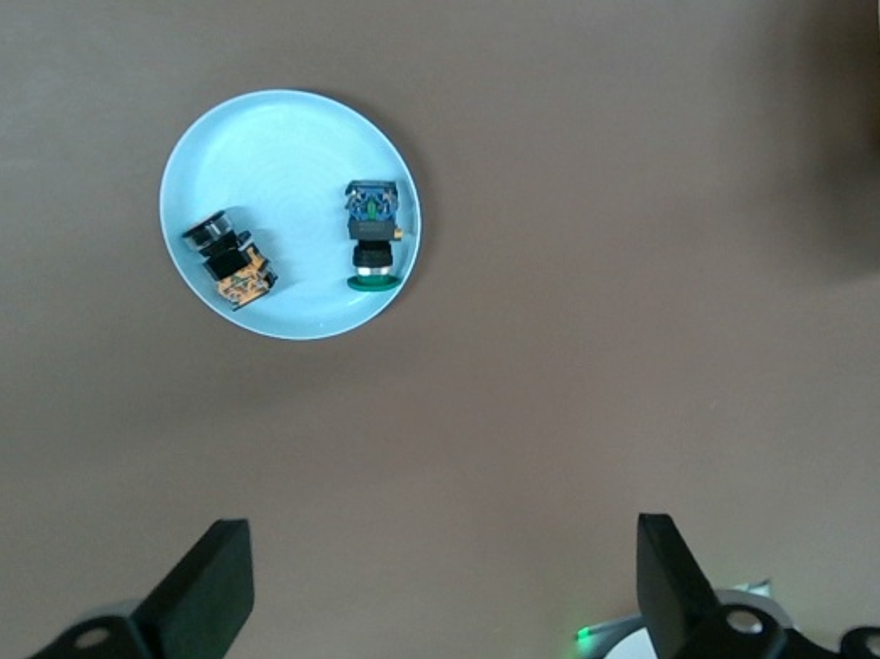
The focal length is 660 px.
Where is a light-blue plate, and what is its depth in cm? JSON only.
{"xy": [272, 157], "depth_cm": 47.1}
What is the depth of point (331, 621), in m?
0.616
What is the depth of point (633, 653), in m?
0.630
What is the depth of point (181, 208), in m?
0.471
